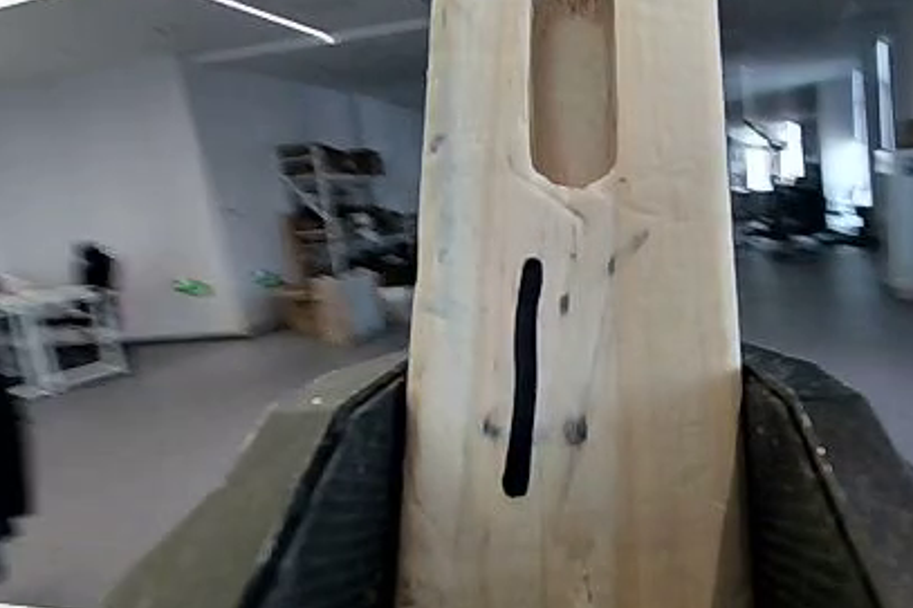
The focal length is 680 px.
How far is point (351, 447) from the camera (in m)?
0.068
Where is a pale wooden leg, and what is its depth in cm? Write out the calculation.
Position in the image: (575, 209)
Endpoints: (416, 298), (736, 298)
Size in pixels = 736 - 416 = 320 px
Actual size ≈ 3.9 cm
Depth = focal length × actual size / size in pixels = 680 × 3.9 / 320 = 8.3 cm
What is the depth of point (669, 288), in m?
0.082
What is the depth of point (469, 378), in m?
0.080
